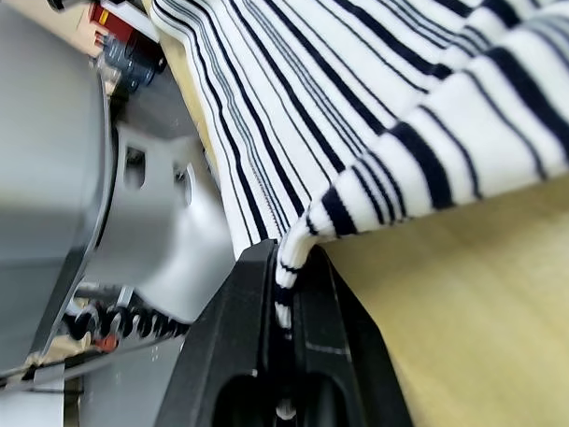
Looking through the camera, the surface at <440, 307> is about 0.076 meters away.
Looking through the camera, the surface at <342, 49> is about 0.116 meters away.
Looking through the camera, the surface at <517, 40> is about 0.065 meters away.
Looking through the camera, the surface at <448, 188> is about 0.069 meters away.
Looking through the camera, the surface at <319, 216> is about 0.071 meters away.
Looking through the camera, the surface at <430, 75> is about 0.087 meters away.
